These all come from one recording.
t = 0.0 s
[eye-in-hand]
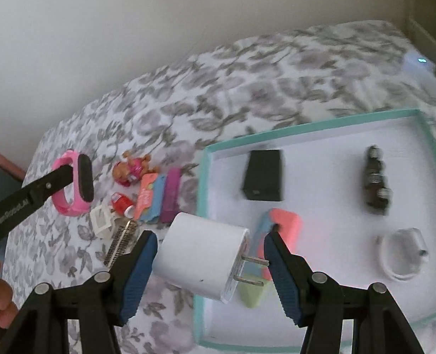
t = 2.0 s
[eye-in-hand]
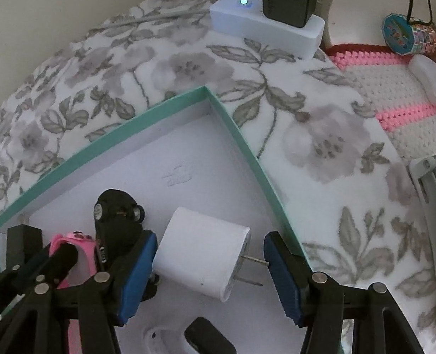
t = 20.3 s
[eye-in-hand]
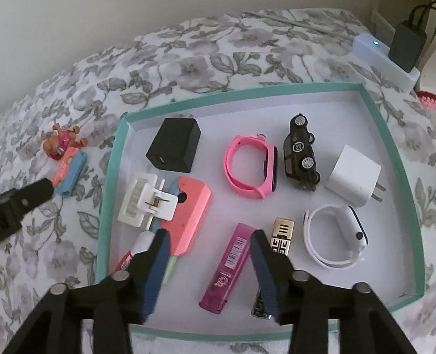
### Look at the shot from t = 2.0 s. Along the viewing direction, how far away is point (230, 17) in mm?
Roughly 174 mm.

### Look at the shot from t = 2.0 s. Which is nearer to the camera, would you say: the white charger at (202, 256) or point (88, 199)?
The white charger at (202, 256), it seems.

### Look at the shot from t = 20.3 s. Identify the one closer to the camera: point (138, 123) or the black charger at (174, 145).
The black charger at (174, 145) is nearer the lens.

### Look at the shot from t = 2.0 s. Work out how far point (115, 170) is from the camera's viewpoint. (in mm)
161 mm.

